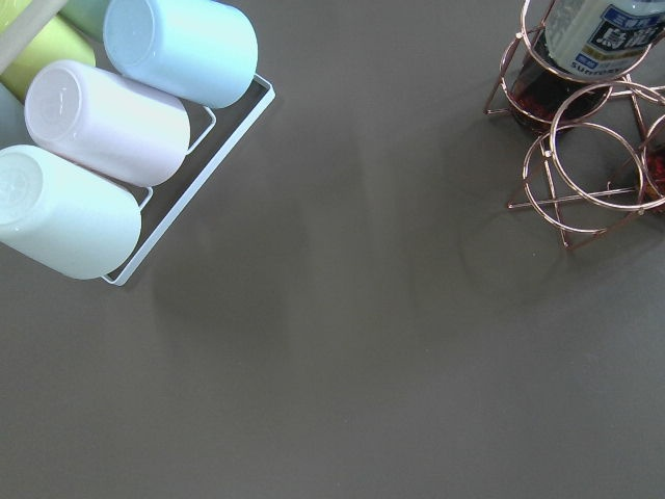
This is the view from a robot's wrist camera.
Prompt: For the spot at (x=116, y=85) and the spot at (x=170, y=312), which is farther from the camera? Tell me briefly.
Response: The spot at (x=170, y=312), by depth.

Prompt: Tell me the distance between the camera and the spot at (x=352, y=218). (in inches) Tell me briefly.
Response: 16.7 in or so.

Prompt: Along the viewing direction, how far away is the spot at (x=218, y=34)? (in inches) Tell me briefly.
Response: 10.8 in or so.

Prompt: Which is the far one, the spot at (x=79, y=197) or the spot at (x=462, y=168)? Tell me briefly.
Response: Probably the spot at (x=462, y=168).

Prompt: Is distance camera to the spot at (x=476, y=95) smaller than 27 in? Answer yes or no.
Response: Yes.

